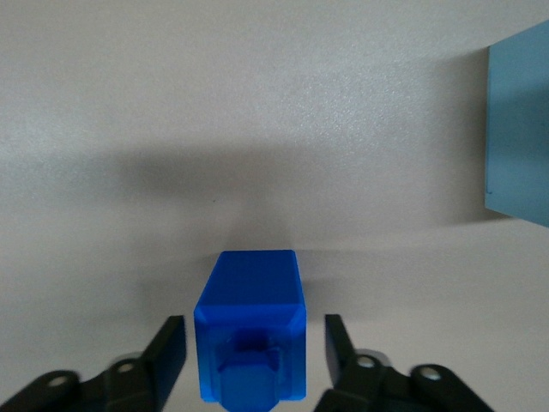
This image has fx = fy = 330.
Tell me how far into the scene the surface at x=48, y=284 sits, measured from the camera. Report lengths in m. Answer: approximately 0.201 meters
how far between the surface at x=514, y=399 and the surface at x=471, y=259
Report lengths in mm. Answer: approximately 108 millimeters
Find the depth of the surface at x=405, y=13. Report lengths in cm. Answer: approximately 17.4 centimeters
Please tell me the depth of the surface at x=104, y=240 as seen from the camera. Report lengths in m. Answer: approximately 0.196 meters
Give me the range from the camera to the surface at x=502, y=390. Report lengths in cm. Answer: approximately 22.1 centimeters
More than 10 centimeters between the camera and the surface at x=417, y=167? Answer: yes
